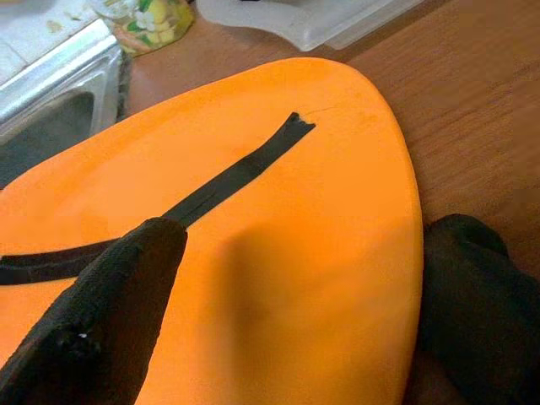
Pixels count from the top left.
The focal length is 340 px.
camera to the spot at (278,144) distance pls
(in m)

0.146m.

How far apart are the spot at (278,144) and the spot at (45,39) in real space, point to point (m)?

0.443m.

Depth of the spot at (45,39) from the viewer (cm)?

42.9cm.

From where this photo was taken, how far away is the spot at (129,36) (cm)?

33.4cm.

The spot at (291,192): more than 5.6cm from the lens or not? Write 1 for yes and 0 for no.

1

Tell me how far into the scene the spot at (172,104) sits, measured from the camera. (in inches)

8.0in.

